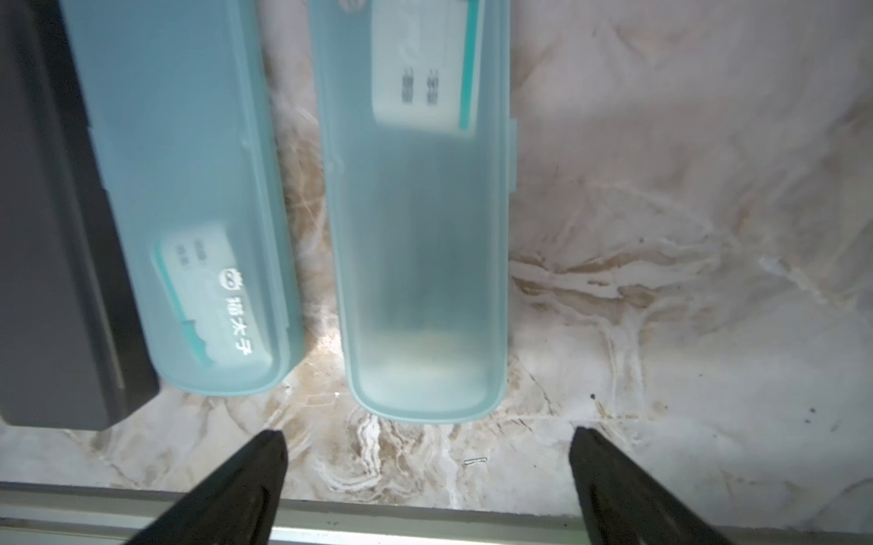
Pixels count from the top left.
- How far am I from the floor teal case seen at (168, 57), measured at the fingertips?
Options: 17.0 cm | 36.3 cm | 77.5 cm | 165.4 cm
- 17.0 cm
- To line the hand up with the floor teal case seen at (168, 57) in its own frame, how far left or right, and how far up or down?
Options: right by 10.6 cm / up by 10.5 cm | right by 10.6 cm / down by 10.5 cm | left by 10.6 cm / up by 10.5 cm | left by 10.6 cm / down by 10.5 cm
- left by 10.6 cm / up by 10.5 cm
